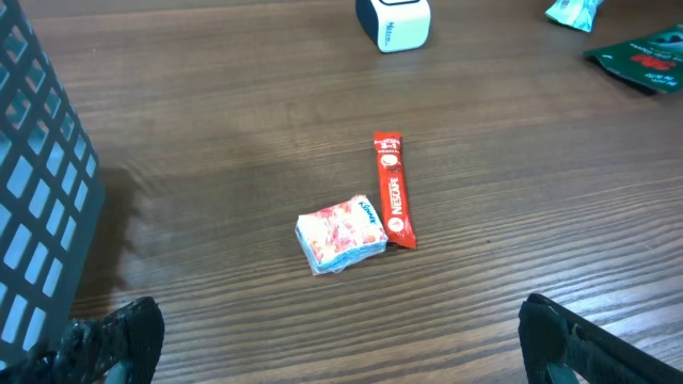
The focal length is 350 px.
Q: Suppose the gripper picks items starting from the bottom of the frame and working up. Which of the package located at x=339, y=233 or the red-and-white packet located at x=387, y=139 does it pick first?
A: the package
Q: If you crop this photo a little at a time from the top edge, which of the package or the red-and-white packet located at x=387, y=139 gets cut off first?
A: the red-and-white packet
